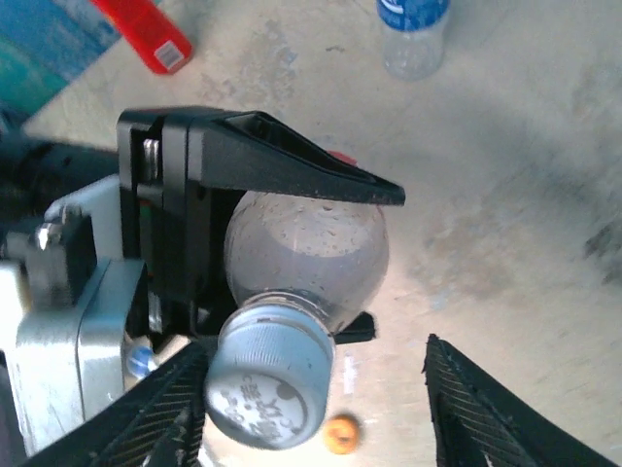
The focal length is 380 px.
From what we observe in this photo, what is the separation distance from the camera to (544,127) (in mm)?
357

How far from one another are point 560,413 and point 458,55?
345mm

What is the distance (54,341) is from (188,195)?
6.1 centimetres

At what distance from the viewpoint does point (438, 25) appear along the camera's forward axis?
0.34m

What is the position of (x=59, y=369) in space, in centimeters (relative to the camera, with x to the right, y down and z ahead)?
(-6.8, 3.7, 10.1)

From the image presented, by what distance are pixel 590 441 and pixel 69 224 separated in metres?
0.38

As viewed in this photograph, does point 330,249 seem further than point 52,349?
Yes

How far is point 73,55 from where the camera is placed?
570 mm

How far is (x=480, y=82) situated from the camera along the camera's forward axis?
0.38 m

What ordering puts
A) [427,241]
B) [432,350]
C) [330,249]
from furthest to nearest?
[427,241]
[330,249]
[432,350]

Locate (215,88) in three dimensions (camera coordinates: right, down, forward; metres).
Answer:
(-0.118, -0.176, 0.465)

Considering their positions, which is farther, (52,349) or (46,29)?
(46,29)

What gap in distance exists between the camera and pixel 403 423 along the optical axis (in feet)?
1.06

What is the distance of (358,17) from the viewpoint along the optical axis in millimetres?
440

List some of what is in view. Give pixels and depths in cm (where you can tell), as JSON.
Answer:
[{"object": "white cap", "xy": [271, 377], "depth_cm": 8.8}, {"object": "clear bottle", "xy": [306, 249]}]

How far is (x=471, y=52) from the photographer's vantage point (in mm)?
394

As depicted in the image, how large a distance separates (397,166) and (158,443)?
1.146 feet

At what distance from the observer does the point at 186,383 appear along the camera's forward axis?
8.0 cm
